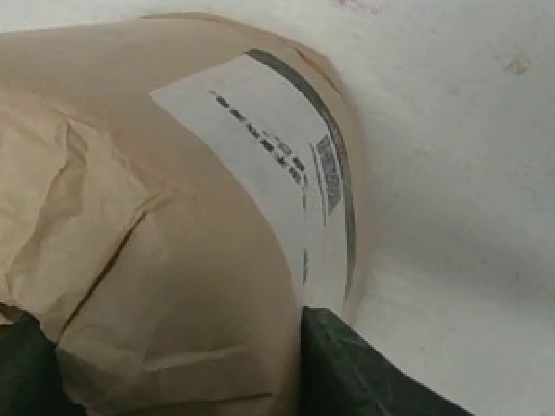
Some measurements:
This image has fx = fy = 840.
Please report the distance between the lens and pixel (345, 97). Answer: 215 millimeters
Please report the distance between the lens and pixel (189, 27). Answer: 187 millimeters
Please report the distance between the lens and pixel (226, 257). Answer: 112 millimeters
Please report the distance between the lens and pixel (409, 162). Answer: 217 millimeters
